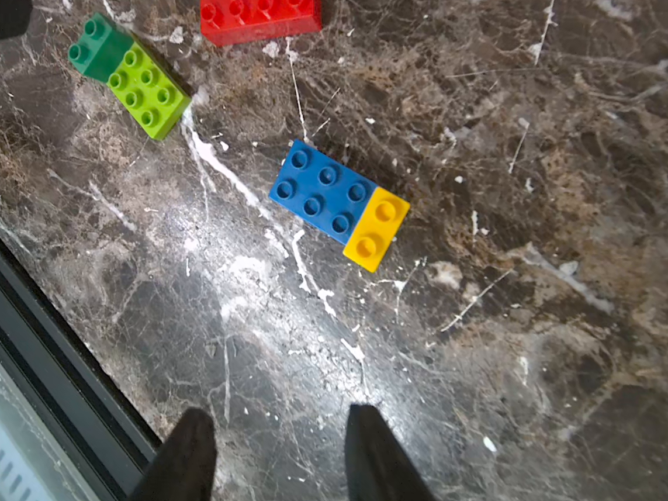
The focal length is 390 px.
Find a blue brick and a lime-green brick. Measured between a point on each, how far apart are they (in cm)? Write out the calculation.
Blue brick: pixel (322, 192), depth ≈ 19.5 cm
Lime-green brick: pixel (143, 86), depth ≈ 23.4 cm
Difference in the image plane ≈ 11.9 cm
Depth difference = 23.4 - 19.5 = 3.9 cm
Total distance = √(difference in the image plane² + depth difference²) = √(11.9² + 3.9²) = 12.5 cm
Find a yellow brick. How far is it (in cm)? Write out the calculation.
Position in the image: (384, 211)
Edges: (357, 263), (394, 195)
Span in pixels = √((394 - 357)² + (263 - 195)²) = 77 px
True span ≈ 3.1 cm
Depth = focal length × true span / span in pixels = 390 × 3.1 / 77 = 15.7 cm
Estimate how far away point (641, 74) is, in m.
0.170
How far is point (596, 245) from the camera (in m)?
0.175
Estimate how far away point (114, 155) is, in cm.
25.7
